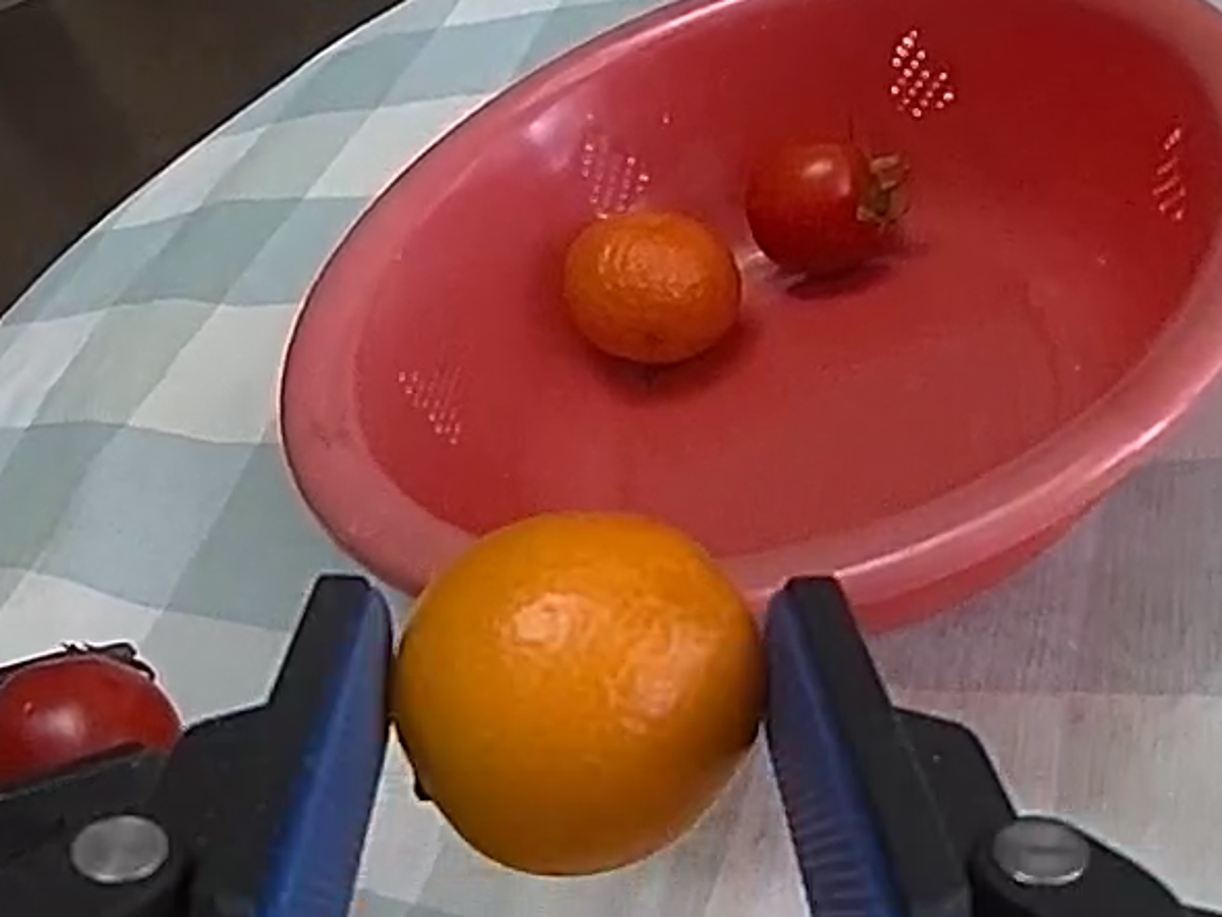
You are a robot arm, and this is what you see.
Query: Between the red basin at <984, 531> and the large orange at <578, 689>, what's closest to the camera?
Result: The large orange.
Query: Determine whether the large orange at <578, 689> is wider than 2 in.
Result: No.
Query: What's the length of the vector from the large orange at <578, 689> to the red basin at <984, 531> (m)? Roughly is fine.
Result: 0.07 m.
